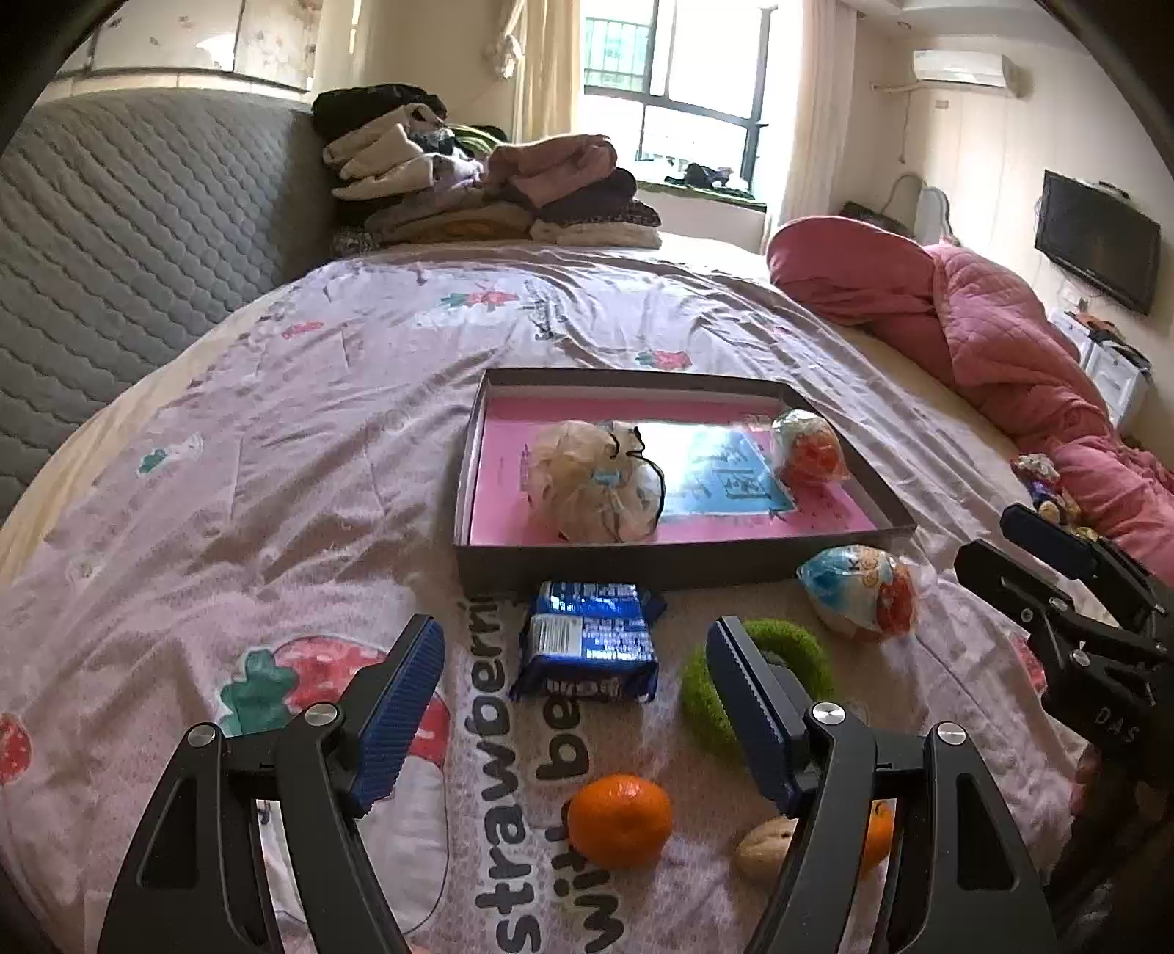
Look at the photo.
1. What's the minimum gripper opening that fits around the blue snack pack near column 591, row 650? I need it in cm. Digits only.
5.8
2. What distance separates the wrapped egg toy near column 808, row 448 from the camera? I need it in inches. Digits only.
12.0
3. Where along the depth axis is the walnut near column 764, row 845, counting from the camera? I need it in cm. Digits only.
12.8
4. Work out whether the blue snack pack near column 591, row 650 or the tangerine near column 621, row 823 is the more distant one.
blue snack pack
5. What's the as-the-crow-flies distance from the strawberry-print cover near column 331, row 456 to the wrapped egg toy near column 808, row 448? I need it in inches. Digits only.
14.1
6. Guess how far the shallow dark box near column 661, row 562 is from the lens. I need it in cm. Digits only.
23.1
